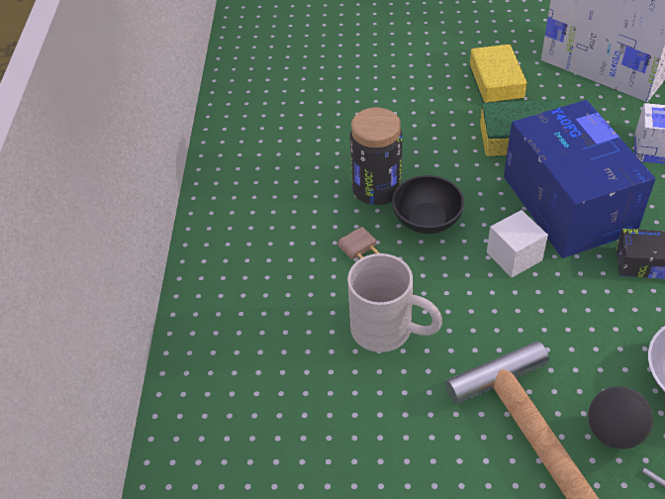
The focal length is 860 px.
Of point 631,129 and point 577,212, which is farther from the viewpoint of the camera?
point 631,129

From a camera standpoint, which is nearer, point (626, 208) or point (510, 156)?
point (626, 208)

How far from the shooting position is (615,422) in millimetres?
812

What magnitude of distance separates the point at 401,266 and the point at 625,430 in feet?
0.904

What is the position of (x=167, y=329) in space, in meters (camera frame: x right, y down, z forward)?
(-0.186, 0.090, 0.972)

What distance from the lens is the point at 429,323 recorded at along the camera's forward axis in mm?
960

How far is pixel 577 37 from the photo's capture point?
1.183 meters

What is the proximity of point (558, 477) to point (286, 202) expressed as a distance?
0.478 meters

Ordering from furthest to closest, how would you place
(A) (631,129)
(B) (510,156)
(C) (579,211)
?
(A) (631,129), (B) (510,156), (C) (579,211)

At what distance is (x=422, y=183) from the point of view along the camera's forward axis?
3.506 feet

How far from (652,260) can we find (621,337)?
9.8 cm

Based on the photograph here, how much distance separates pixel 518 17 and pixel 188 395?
788 mm

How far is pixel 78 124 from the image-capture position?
0.738 m

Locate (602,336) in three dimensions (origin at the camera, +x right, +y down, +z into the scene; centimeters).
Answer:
(29.6, 9.5, 93.7)

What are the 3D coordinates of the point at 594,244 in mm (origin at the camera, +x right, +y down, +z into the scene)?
(310, -6, 1011)

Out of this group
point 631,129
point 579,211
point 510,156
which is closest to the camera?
point 579,211

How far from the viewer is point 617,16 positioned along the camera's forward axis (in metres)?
1.122

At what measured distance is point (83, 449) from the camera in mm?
740

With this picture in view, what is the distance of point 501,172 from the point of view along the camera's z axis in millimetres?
1106

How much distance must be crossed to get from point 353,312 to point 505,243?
0.653ft

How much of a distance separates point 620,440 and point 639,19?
0.574m

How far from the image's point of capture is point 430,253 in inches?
40.32
